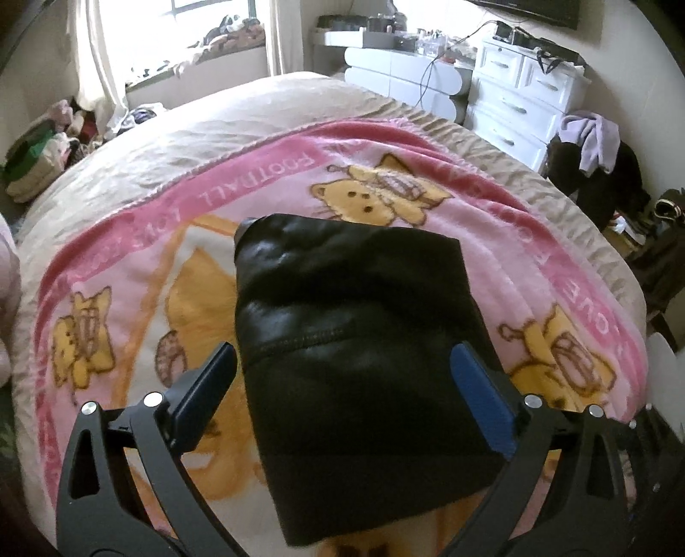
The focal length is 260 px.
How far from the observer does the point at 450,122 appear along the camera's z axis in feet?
2.195

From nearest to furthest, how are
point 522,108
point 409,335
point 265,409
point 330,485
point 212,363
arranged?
point 212,363, point 330,485, point 265,409, point 409,335, point 522,108

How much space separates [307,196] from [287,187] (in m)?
0.046

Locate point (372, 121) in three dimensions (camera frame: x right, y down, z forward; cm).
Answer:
(7.9, -39.3, 59.9)

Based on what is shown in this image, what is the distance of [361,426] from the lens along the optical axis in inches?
5.72

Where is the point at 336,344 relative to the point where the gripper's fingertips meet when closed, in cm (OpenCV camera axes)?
(-0.4, 1.6, 5.2)

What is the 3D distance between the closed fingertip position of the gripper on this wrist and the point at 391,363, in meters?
0.060

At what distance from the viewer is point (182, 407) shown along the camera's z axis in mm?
64

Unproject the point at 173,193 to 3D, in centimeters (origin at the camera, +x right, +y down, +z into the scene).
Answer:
(-35.8, -17.0, 45.8)

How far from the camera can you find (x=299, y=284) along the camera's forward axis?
208 millimetres

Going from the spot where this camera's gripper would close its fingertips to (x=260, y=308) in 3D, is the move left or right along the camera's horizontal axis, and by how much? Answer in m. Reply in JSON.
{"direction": "left", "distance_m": 0.066}

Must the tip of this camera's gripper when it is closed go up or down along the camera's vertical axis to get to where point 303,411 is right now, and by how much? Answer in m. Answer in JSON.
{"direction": "down", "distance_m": 0.054}

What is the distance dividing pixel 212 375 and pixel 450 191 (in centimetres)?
44.8

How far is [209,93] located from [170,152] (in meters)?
1.919

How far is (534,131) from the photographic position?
865 millimetres

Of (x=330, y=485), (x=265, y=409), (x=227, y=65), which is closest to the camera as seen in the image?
(x=330, y=485)

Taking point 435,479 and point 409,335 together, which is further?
point 409,335

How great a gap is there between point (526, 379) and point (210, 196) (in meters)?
0.563

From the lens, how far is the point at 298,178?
0.452 meters

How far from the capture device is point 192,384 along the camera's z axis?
75 mm

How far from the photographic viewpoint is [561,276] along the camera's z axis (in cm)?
31.0

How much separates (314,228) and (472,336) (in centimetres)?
16.3

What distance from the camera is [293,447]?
0.139 metres

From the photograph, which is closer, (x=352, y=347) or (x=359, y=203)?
(x=352, y=347)

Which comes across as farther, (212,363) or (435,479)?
(435,479)

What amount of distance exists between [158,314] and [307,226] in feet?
0.810

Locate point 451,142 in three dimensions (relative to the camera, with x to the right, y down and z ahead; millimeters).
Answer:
(275, -327, 563)
